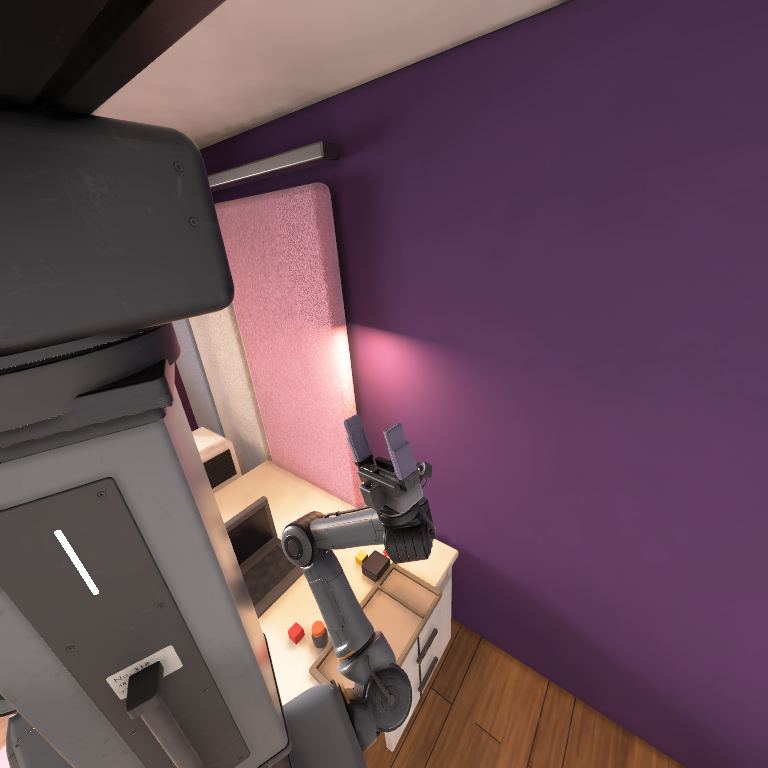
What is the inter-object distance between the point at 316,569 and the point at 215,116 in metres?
1.865

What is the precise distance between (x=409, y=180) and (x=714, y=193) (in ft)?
3.014

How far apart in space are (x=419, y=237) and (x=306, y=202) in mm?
547

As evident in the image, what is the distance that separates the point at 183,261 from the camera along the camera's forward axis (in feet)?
0.685

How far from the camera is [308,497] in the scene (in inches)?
91.23

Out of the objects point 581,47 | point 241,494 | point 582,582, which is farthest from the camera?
point 241,494

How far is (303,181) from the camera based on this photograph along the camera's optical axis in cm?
162.7

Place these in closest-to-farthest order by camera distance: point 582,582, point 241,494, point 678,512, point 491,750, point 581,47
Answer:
point 581,47 < point 678,512 < point 582,582 < point 491,750 < point 241,494

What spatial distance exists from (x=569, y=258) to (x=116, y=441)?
124.7 centimetres

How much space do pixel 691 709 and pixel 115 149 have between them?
241.2 cm

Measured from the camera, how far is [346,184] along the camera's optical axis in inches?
58.70

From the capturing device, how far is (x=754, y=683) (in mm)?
1237

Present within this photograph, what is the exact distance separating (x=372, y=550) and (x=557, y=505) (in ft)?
3.300

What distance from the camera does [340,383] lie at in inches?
72.34

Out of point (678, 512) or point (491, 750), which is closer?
point (678, 512)

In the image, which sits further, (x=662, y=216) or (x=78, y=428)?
(x=662, y=216)

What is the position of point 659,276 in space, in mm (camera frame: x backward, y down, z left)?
(-980, -310, -794)

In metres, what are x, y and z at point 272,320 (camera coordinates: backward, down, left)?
(-1.990, -0.371, 0.652)

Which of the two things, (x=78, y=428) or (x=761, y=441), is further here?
(x=761, y=441)

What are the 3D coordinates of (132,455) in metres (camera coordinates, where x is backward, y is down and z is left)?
(-0.227, 0.048, 0.168)

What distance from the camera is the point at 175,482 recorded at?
0.810 feet

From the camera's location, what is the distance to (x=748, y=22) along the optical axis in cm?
73.8

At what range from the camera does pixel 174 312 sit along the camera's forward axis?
0.212 m
